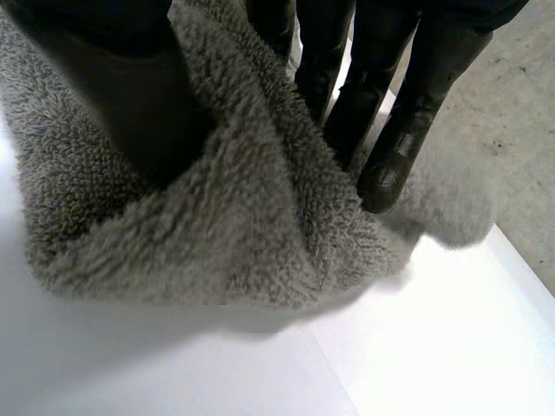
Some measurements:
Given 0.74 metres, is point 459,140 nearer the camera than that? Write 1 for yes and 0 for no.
1
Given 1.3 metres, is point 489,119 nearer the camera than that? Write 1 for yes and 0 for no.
1
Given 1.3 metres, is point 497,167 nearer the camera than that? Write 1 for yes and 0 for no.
1
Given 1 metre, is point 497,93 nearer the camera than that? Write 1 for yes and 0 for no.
1
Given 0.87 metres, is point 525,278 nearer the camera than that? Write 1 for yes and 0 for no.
1
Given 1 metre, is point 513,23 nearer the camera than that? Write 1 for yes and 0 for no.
1
